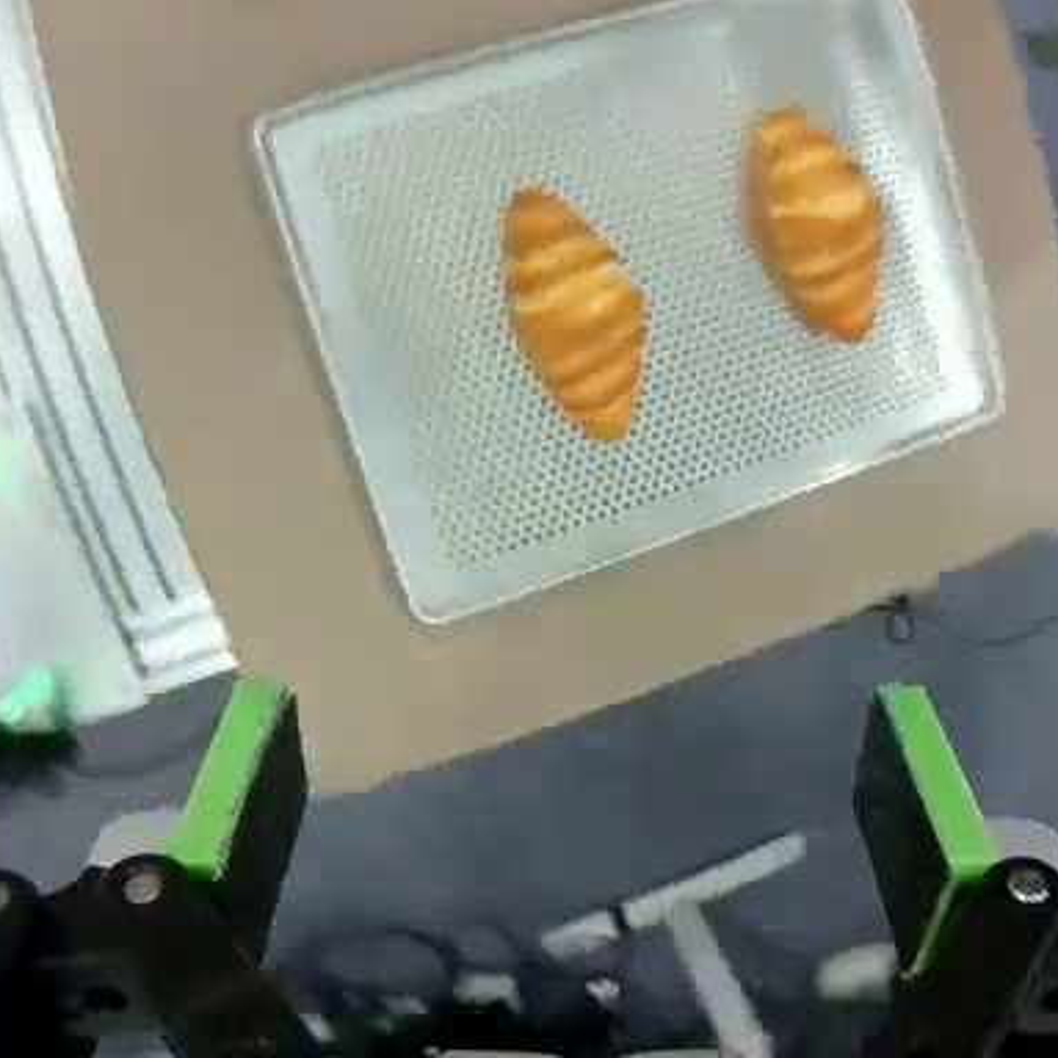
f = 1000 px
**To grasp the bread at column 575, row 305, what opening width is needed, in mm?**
67 millimeters.

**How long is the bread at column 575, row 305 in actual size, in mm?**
128 millimeters.

